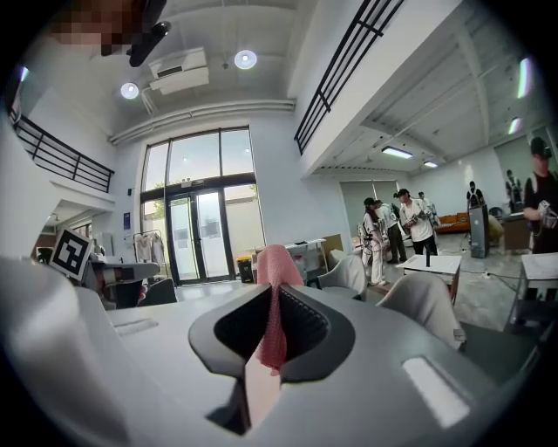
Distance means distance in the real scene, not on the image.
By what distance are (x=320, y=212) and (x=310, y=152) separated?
1.43m

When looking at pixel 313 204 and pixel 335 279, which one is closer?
pixel 335 279

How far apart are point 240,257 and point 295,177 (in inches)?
90.87

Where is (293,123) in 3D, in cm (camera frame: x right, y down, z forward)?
(48.6, -277.1, 332.5)

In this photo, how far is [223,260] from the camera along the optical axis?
9.726 feet

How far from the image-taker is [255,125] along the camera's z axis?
3196 mm

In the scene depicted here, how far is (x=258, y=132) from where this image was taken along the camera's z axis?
3.18 meters

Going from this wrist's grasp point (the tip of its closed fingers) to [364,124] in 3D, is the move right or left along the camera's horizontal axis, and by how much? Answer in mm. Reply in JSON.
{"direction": "right", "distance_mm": 1263}

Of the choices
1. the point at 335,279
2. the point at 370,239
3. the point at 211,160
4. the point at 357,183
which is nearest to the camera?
the point at 335,279

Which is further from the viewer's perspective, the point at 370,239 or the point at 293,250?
the point at 293,250

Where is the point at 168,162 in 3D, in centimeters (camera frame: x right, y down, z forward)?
(-298.6, -156.9, 290.2)

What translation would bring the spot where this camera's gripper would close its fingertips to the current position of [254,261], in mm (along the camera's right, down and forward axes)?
(-433, 771, 2405)

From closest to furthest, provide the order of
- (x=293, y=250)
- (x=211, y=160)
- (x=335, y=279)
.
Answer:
1. (x=335, y=279)
2. (x=293, y=250)
3. (x=211, y=160)

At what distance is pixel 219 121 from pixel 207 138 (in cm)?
58.2

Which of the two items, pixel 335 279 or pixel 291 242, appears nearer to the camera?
pixel 335 279

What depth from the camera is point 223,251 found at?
2987 millimetres

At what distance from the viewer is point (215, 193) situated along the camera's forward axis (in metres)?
3.10

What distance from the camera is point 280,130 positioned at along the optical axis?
3.25 meters

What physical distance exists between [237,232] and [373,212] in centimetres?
282.9

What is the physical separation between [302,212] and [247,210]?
4.323 feet

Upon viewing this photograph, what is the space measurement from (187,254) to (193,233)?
1.761ft

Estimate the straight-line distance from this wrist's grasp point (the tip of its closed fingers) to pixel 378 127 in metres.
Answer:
2.58

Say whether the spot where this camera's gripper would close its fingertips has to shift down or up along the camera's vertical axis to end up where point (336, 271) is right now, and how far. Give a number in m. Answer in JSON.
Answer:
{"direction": "down", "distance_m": 0.388}

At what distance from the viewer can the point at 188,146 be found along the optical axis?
3062 millimetres

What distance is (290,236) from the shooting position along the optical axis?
9.781 feet

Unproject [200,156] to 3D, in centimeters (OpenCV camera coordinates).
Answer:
(-203.5, -169.0, 309.4)

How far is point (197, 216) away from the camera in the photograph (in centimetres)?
294.3
